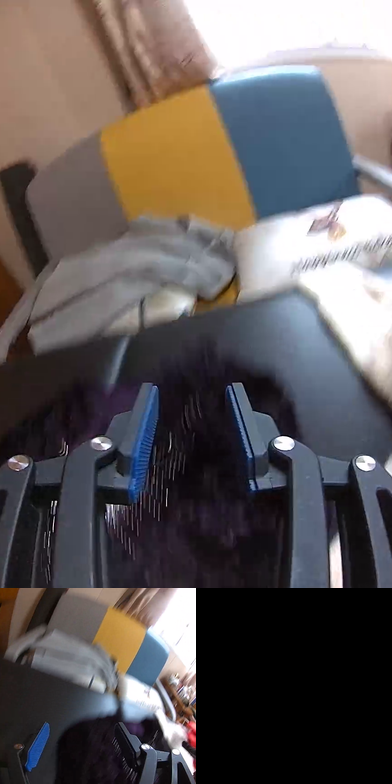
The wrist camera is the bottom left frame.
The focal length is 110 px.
Does the dark purple garment at [91, 757] lie beyond 5 inches of the camera? Return a boolean. True
What's the depth to the spot at [109, 636]? ~32.8 inches.
Next, the distance between the dark purple garment at [91, 757] and the spot at [108, 739]. ~3.1 inches.
Is distance camera to the spot at [108, 739] smaller than 6 inches? Return a boolean. False
For this image, determine the depth of the spot at [143, 700]. ~31.9 inches.
depth from camera for the spot at [49, 609] ~27.5 inches.
